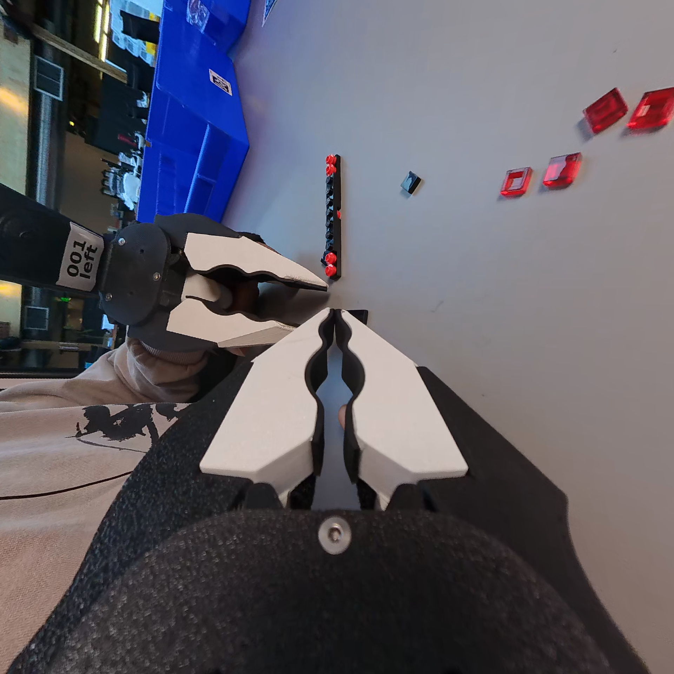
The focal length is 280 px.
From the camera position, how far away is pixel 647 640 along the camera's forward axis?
6.9cm

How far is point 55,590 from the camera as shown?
0.522 feet

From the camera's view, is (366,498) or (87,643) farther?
(366,498)

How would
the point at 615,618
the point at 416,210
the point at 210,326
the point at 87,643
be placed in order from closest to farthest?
the point at 87,643 → the point at 615,618 → the point at 416,210 → the point at 210,326

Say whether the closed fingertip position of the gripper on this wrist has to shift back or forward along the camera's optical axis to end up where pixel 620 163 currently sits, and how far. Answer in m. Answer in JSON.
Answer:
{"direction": "back", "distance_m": 0.071}

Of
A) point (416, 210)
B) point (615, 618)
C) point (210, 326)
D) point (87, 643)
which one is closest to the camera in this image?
point (87, 643)

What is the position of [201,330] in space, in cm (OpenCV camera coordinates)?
(-8.8, -0.4, 18.4)

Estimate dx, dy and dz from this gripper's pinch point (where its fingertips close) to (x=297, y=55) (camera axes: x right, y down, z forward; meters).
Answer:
(-0.039, -0.258, 0.121)

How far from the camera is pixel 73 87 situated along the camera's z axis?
490.5 centimetres

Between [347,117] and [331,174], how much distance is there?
4.2 centimetres

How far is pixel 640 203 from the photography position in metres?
0.08

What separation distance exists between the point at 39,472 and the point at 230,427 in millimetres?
254

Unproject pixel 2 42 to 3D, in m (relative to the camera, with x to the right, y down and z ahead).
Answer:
(-5.218, -4.594, 4.409)

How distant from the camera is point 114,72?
4850 mm

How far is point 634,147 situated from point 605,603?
0.409 ft

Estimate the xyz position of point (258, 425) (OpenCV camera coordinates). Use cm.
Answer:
(-2.0, 2.3, 7.4)

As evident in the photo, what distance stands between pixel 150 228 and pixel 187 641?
0.22 m

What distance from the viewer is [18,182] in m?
4.71

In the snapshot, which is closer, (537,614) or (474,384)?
(537,614)

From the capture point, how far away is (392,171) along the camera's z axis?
154 millimetres

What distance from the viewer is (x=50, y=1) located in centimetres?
443.5

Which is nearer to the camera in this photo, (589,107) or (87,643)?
(87,643)

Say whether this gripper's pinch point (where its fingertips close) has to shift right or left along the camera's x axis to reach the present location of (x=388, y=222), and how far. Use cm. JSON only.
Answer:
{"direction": "right", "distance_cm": 2.8}

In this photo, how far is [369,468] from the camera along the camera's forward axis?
0.07 meters

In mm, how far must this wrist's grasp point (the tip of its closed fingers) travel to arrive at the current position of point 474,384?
76

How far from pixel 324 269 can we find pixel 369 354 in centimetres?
11.2

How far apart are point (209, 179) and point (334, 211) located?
0.27 meters
